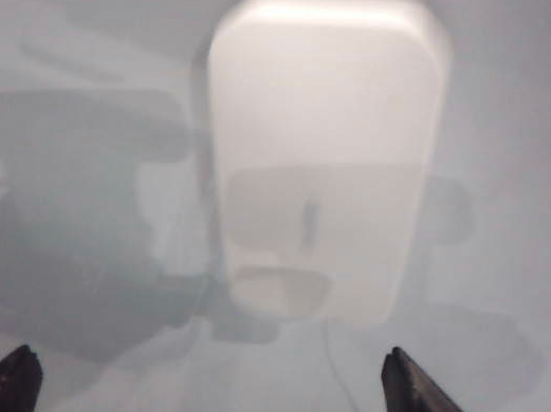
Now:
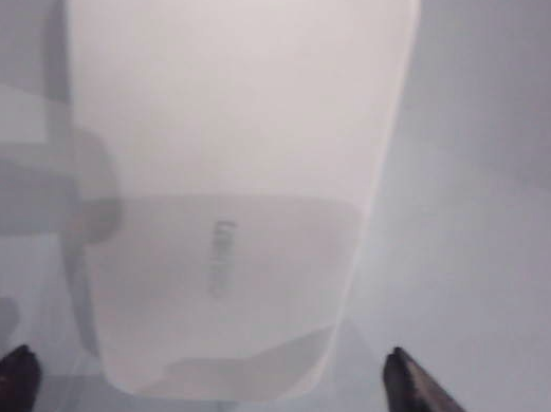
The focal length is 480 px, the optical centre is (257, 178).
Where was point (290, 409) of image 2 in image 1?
[367, 342]
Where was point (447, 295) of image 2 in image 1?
[506, 265]
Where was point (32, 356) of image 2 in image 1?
on the gripper
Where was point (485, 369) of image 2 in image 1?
[544, 331]
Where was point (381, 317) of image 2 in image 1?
[445, 278]
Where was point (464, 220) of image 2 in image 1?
[520, 205]
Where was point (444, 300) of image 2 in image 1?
[503, 269]
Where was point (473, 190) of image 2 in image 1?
[528, 181]
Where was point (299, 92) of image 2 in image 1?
[367, 111]
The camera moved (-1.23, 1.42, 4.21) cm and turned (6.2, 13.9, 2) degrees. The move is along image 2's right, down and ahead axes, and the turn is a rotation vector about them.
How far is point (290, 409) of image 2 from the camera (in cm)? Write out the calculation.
In image 1: (367, 342)
Lens distortion: small
With the camera's turn undone = (367, 342) rotated by (-6.2, -13.9, -2) degrees = (257, 395)
Shift in x = 257 - 290 = -33 px
Pixels from centre = 257 - 257 = 0 px
Depth = (focal length · move right - pixels from centre · move ahead) / shift = (480 · (-1.23) - 0 · 4.21) / (-33) = (-590.4 - 0) / (-33) = -590.4 / (-33) = 17.9 cm
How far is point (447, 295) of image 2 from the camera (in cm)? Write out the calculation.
In image 1: (506, 265)
Lens distortion: small
With the camera's turn undone = (506, 265) rotated by (-6.2, -13.9, -2) degrees = (380, 303)
Shift in x = 380 - 447 = -67 px
Pixels from centre = 380 - 257 = 123 px
Depth = (focal length · move right - pixels from centre · move ahead) / shift = (480 · (-1.23) - 123 · 4.21) / (-67) = (-590.4 - 517.83) / (-67) = -1108.23 / (-67) = 16.5 cm
